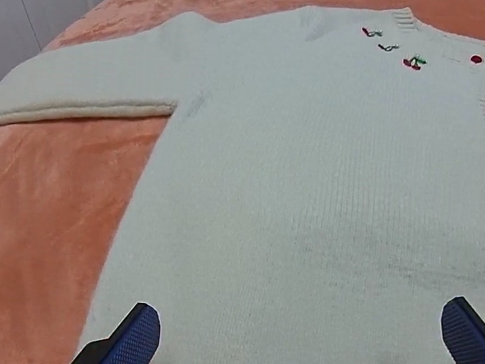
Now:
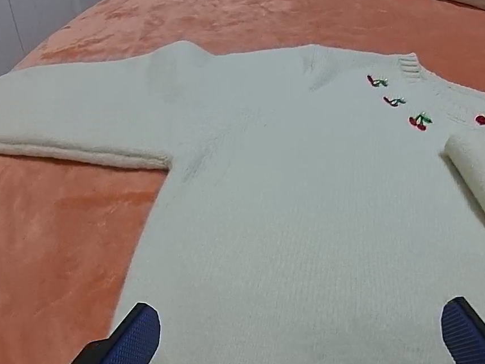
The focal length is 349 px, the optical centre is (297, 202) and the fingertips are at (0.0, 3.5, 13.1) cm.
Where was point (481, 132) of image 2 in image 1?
[476, 70]
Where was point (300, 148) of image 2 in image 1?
[295, 86]
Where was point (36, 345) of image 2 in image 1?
[47, 269]
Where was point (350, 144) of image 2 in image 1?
[344, 81]
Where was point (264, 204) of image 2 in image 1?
[259, 131]
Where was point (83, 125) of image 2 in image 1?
[98, 86]
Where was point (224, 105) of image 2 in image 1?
[226, 59]
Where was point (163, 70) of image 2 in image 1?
[170, 37]
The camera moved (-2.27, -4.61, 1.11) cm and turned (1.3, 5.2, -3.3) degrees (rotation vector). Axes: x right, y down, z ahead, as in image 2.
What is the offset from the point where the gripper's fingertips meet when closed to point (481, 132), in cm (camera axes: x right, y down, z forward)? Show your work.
In image 1: (476, 70)
Lens distortion: too large to triangulate
Depth: about 28.8 cm
Right of the camera: about 17.1 cm
Down from the camera: about -6.5 cm
Offset = (right, down, depth) - fingertips = (17.1, -6.5, 28.8) - (0.0, 3.5, 13.1) = (17.1, -10.0, 15.7) cm
Between the fingers? no
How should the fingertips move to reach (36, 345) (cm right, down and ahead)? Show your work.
In image 1: (47, 269)
Lens distortion: too large to triangulate
Depth: about 14.6 cm
Right of the camera: about -15.1 cm
Down from the camera: about 8.3 cm
Offset = (right, down, depth) - fingertips = (-15.1, 8.3, 14.6) - (0.0, 3.5, 13.1) = (-15.1, 4.8, 1.5) cm
Between the fingers? no
